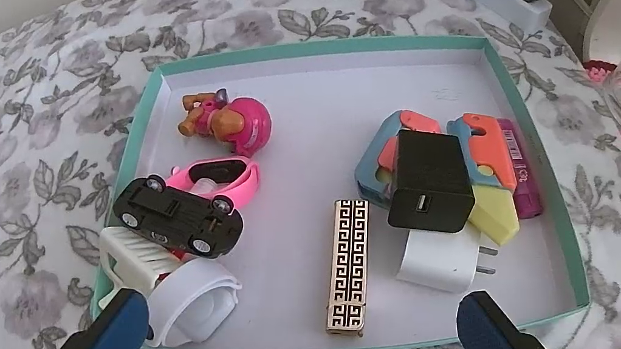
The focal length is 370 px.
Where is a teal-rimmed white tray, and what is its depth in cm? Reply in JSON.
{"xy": [545, 192], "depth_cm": 21.5}
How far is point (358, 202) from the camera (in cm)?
22.7
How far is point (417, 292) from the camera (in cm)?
20.9
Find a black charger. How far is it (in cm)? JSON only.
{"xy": [430, 189], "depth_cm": 17.8}
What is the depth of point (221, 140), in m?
0.259
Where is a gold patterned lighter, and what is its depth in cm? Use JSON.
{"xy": [348, 265], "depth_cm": 20.8}
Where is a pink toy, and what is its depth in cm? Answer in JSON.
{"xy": [226, 176], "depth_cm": 25.4}
